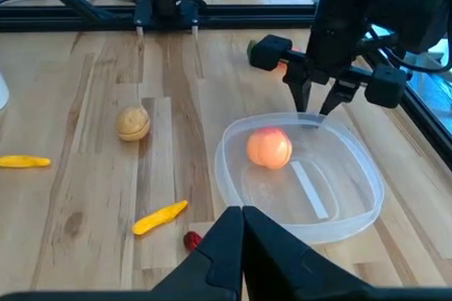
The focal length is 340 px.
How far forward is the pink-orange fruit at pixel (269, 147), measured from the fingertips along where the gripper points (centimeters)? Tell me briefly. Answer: The pink-orange fruit at pixel (269, 147): 29.3 cm.
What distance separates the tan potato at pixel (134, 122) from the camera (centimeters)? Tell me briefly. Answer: 43.0 cm from the camera.
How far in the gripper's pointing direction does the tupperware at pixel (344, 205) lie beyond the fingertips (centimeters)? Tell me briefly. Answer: Around 25.3 cm to go.
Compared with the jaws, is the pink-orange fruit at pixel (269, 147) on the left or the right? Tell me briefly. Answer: Pretty sure it's right.
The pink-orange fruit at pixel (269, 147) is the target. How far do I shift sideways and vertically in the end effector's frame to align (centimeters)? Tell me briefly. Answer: Move 5.8 cm right and 6.9 cm down.
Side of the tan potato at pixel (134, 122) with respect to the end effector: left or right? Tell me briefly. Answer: Easy: left.
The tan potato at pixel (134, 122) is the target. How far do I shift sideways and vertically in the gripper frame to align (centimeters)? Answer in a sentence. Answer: It's 10.9 cm left and 4.6 cm down in the gripper's frame.
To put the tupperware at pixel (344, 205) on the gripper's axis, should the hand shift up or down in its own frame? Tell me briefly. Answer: You'd move down.
